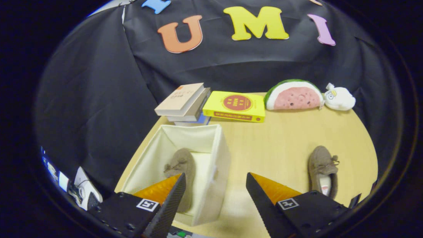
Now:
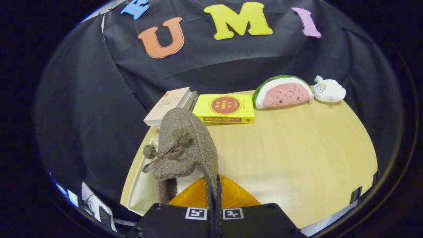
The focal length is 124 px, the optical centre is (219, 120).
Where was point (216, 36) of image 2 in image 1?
[234, 37]
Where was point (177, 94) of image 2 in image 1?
[190, 88]
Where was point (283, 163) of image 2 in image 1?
[288, 164]
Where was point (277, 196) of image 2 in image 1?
hidden
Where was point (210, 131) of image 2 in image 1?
[220, 126]
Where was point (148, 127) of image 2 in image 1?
[158, 117]
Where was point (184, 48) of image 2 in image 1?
[202, 46]
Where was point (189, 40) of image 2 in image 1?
[207, 38]
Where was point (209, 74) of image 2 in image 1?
[223, 72]
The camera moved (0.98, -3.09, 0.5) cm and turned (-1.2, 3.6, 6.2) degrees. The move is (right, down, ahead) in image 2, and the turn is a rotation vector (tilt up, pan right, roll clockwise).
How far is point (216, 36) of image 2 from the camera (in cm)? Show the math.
Match in image 1: (234, 37)
Lens distortion: too large to triangulate
Depth ≈ 56.8 cm
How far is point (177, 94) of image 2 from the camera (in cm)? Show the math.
Match in image 1: (190, 88)
Lens distortion: too large to triangulate
Depth ≈ 62.7 cm
